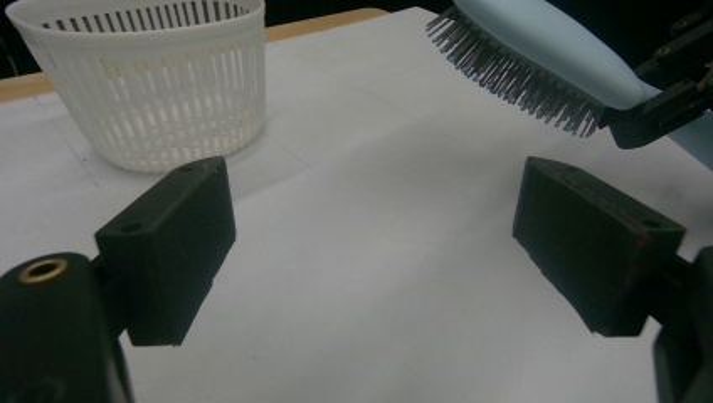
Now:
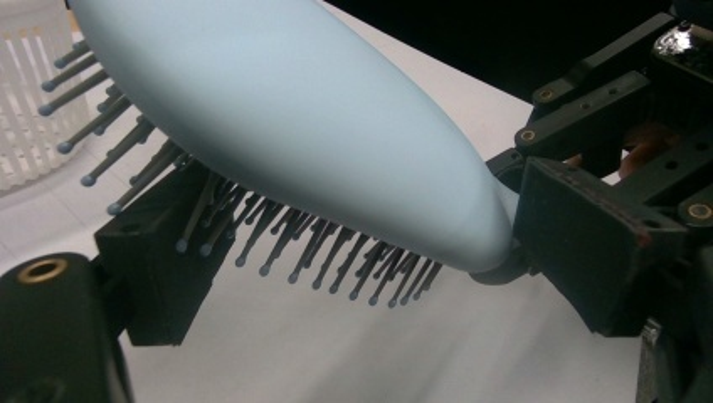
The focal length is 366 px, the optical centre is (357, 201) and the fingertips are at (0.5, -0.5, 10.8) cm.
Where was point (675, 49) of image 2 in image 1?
out of view
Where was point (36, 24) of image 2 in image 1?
[239, 40]
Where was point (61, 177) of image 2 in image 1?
[250, 150]
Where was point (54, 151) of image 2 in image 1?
[244, 133]
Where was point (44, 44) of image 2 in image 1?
[242, 55]
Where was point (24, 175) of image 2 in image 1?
[226, 149]
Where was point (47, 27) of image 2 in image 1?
[247, 43]
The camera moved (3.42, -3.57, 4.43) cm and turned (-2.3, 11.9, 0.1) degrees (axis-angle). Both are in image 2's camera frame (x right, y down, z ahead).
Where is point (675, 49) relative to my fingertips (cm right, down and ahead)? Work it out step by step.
In image 1: out of view, so can't triangulate
Depth ≈ 12.6 cm
Right of the camera = (x − centre x) × depth / focal length = (675 − 357) × 12.6 / 366 = 10.9 cm
Down from the camera = (y − centre y) × depth / focal length = (49 − 201) × 12.6 / 366 = -5.2 cm
Offset = (right, down, depth) − fingertips = (10.9, -5.2, 12.6) − (0.5, -0.5, 10.8) = (10.4, -4.7, 1.8) cm
Would the fingertips close on that exact spot? no
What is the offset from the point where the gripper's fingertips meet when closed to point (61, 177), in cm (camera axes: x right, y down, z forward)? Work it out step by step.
In image 1: (250, 150)
Lens distortion: small
With the camera's turn undone = (250, 150) rotated by (2.3, -11.9, -0.1) degrees = (160, 130)
Parallax in x = 160 − 61 = 99 px
Pixels from centre = 160 − 357 = -197 px
Depth = (focal length × move right − pixels from centre × move ahead) / parallax = (366 × 3.42 − (-197) × 4.43) / 99 = (1251.72 − (-872.71)) / 99 = 2124.43 / 99 = 21.5 cm
Right of the camera ≈ -17.6 cm
Down from the camera ≈ -1.5 cm
Offset = (right, down, depth) − fingertips = (-17.6, -1.5, 21.5) − (0.5, -0.5, 10.8) = (-18.1, -1.0, 10.7) cm
Would the fingertips close on that exact spot? no
